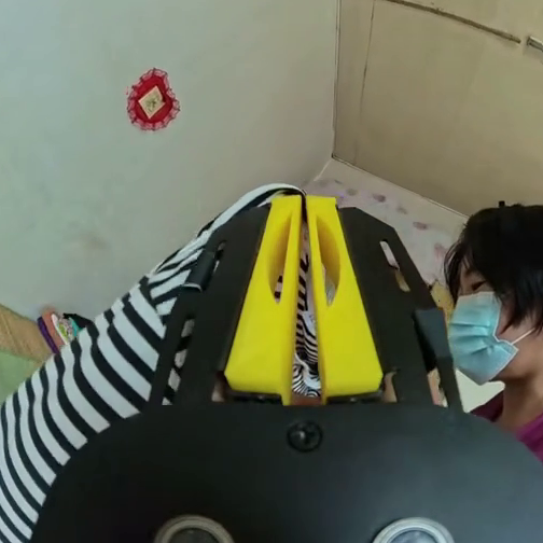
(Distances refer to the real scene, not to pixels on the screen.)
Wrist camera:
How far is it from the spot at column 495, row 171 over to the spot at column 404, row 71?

4.4 feet.

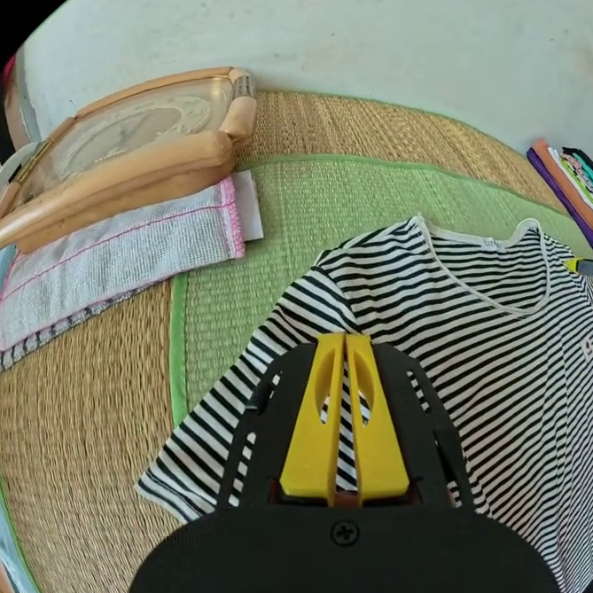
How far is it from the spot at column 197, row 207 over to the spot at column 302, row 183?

0.5 feet.

